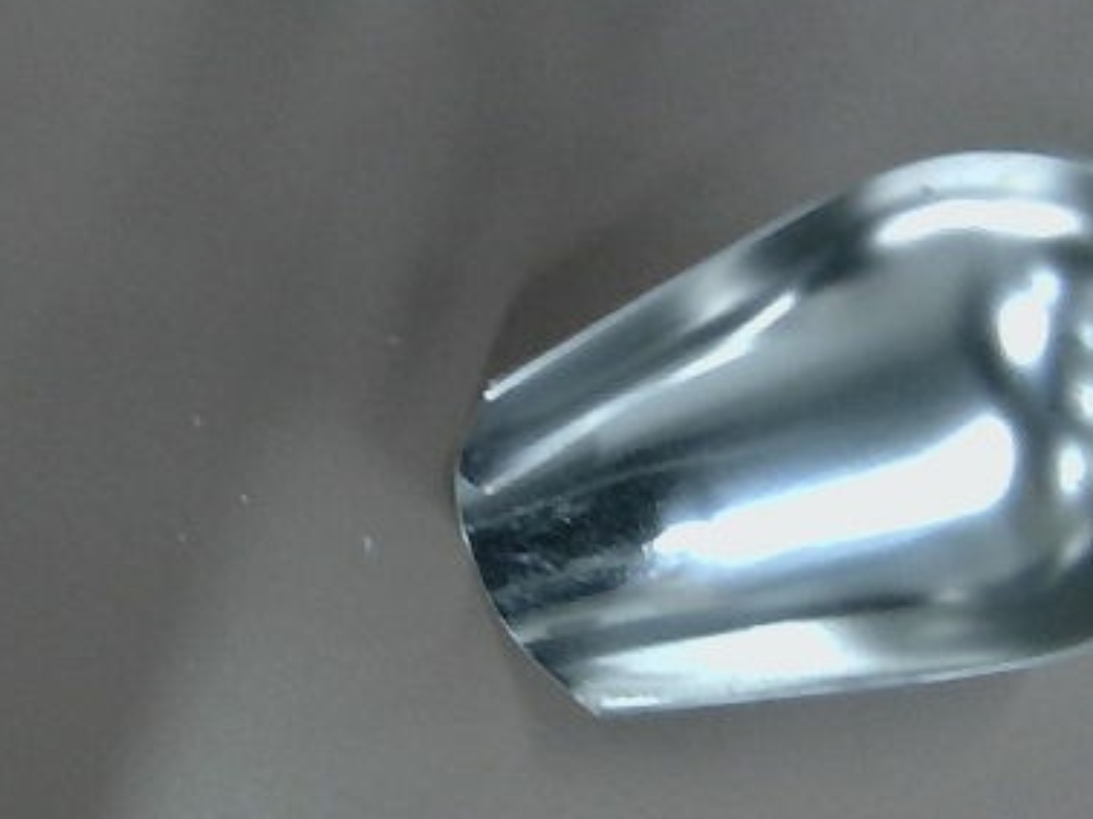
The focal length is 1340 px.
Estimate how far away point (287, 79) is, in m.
0.272
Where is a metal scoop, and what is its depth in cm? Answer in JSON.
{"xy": [935, 429], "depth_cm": 26.3}
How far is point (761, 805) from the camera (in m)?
0.283
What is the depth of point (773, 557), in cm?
26.6
